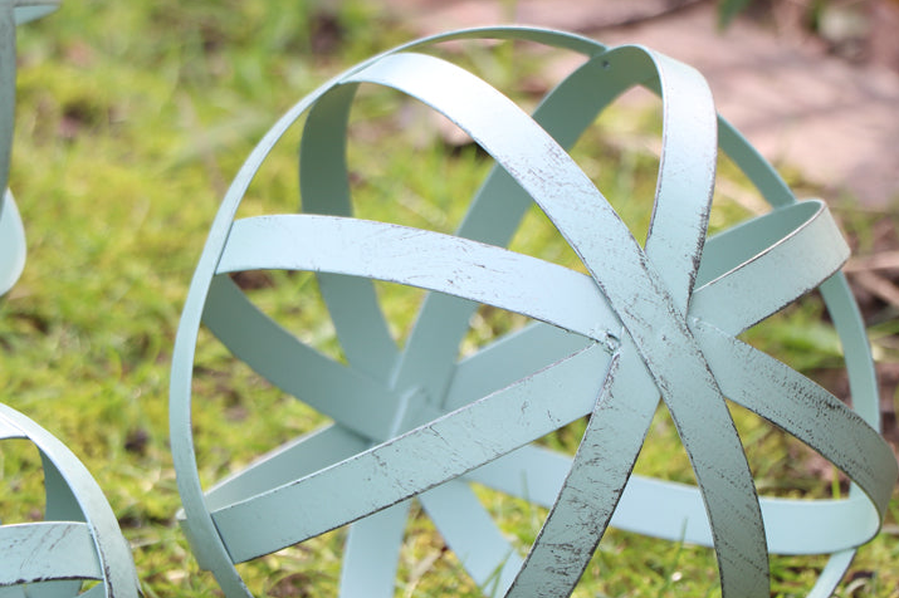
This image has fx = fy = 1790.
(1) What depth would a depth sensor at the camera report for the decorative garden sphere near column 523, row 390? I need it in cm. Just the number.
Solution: 55.9
